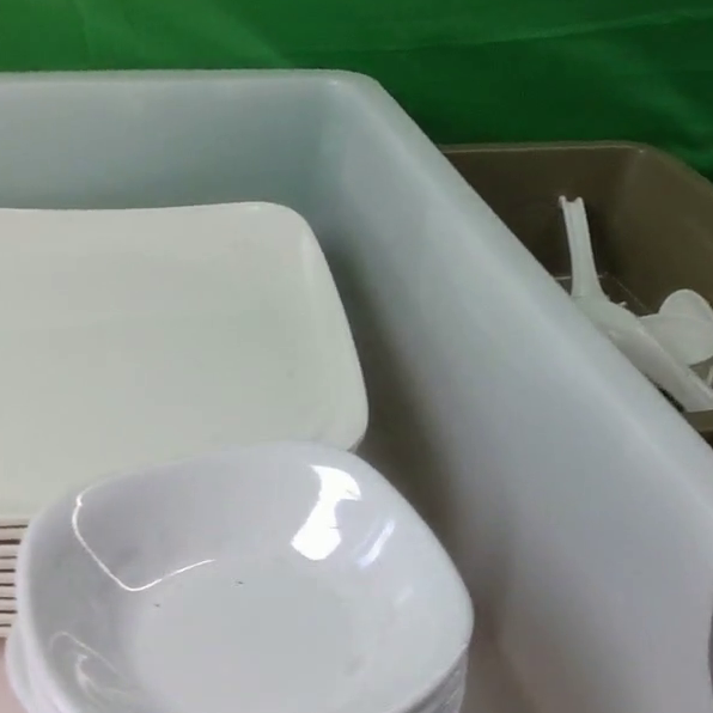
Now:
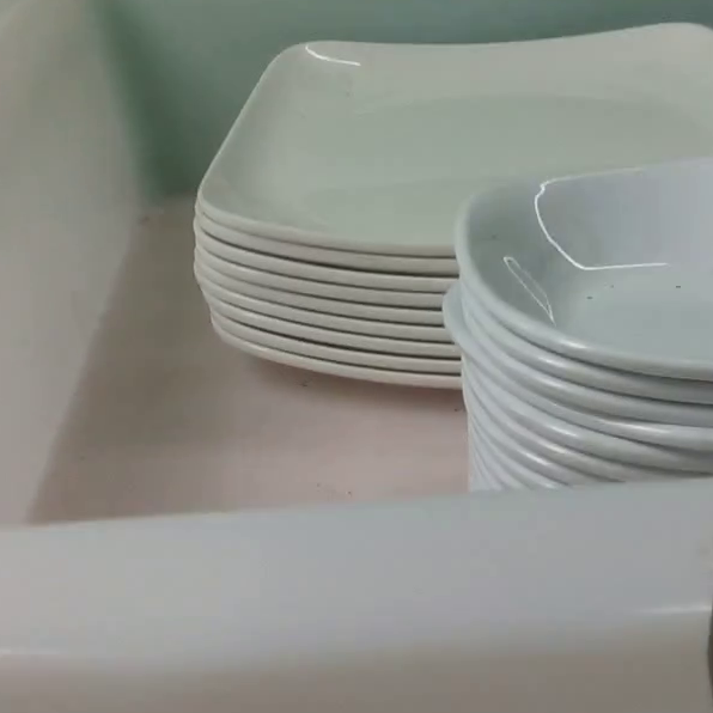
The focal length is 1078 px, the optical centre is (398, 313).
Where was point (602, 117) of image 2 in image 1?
[194, 310]
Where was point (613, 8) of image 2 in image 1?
[210, 173]
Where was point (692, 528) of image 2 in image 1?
out of view
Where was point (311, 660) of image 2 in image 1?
out of view
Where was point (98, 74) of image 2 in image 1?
out of view
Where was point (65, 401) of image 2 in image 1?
out of view
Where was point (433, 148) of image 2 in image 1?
[22, 352]
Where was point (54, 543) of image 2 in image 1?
out of view
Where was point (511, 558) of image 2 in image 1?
out of view
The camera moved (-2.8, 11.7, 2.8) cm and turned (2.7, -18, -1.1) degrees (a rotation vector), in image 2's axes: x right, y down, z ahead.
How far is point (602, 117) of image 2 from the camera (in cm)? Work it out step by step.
In image 1: (194, 310)
Lens distortion: small
Corrected for the turn = (194, 310) rotated by (-2.7, 18, 1.1) degrees = (535, 360)
Shift in y = 360 - 117 = 243 px
Pixels from centre = 360 - 313 = 47 px
Depth = (focal length * move down - pixels from centre * move ahead) / shift = (1078 * 11.7 - 47 * 2.8) / 243 = (12612.6 - 131.6) / 243 = 12481 / 243 = 51.4 cm
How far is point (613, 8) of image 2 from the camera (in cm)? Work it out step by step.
In image 1: (210, 173)
Lens distortion: small
Corrected for the turn = (210, 173) rotated by (-2.7, 18, 1.1) degrees = (554, 225)
Shift in y = 225 - 8 = 217 px
Pixels from centre = 225 - 313 = -88 px
Depth = (focal length * move down - pixels from centre * move ahead) / shift = (1078 * 11.7 - (-88) * 2.8) / 217 = (12612.6 - (-246.4)) / 217 = 12859 / 217 = 59.3 cm
